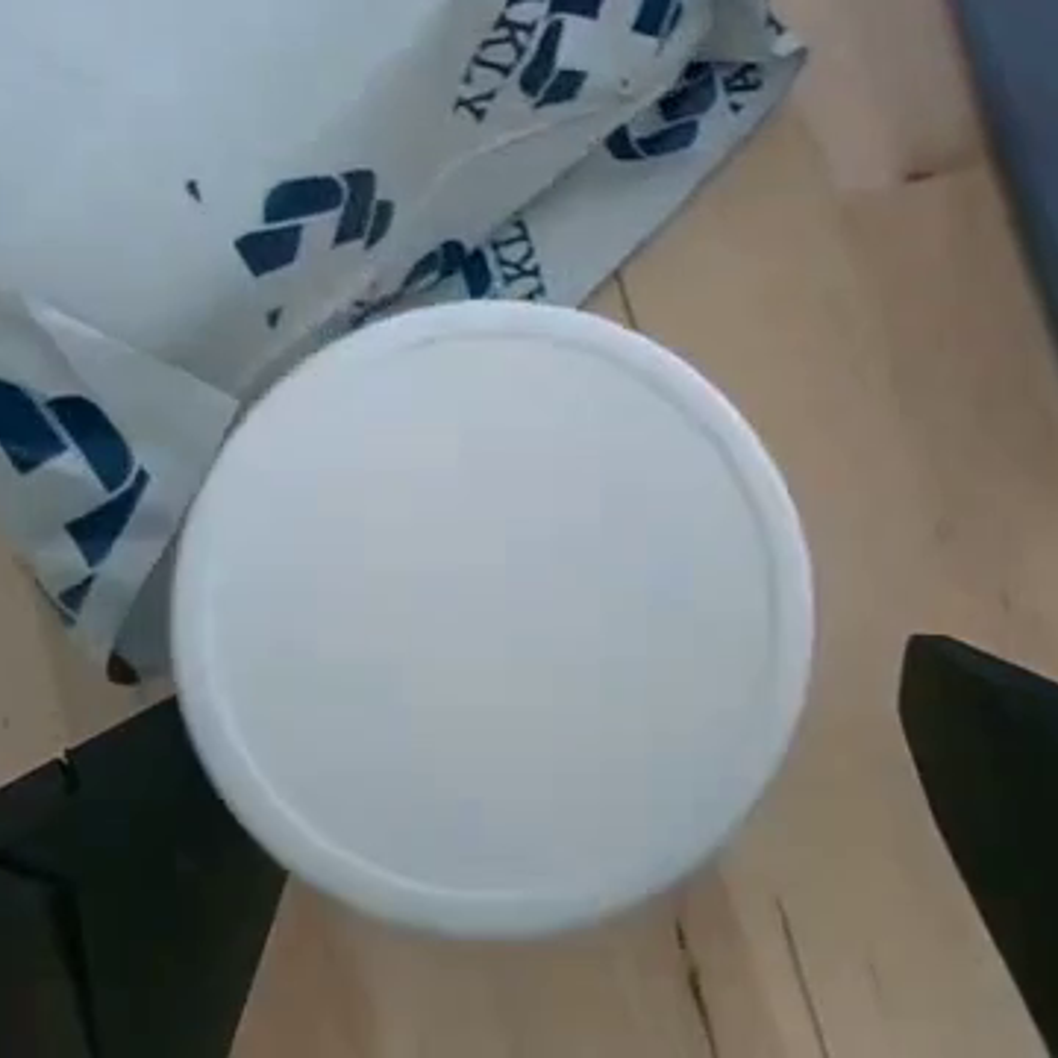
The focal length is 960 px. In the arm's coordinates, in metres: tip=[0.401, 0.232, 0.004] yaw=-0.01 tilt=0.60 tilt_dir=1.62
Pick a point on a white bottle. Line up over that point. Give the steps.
White bottle: pixel (492, 615)
Spot straight below the gripper: (646, 694)
Error right in the image ≈ -0.012 m
Error up in the image ≈ 0.001 m
Image right, in the arm's axes = (cos(yaw), sin(yaw)) = (cos(-0.01), sin(-0.01)) = (1.000, -0.010)
Image up, in the arm's axes = (-sin(yaw), cos(yaw)) = (0.010, 1.000)
Move = error right * image right + error up * image up = -0.012 * (1.000, -0.010) + 0.001 * (0.010, 1.000) = (-0.012, 0.001) m
New position = tip + move = (0.401, 0.232) + (-0.012, 0.001) = (0.389, 0.233) m
Length of the move = sqrt((-0.012)^2 + 0.001^2) = 0.012 m
Lined up already (within 0.02 m)? 0.012 < 0.02, so yes
